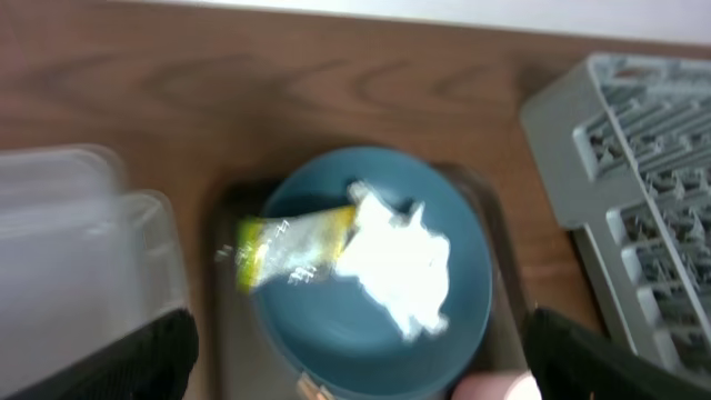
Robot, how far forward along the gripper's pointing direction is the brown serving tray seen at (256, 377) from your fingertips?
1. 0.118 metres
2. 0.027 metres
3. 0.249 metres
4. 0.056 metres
1
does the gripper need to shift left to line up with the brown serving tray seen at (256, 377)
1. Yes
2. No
1
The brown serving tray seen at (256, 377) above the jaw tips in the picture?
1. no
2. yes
1
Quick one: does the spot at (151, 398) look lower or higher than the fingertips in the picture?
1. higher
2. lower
2
